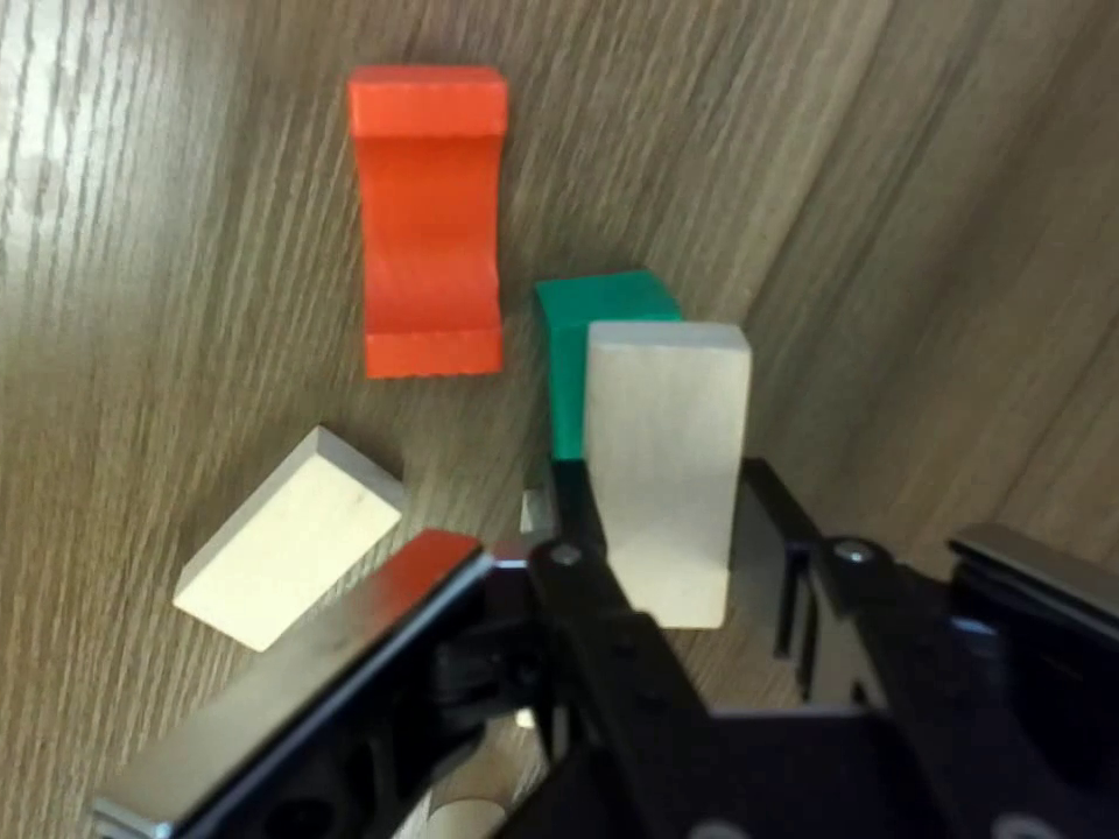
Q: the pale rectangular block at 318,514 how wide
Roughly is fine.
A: 3 cm
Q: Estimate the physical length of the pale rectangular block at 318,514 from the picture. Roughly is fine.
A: 7 cm
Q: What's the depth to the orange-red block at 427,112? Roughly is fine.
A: 17 cm
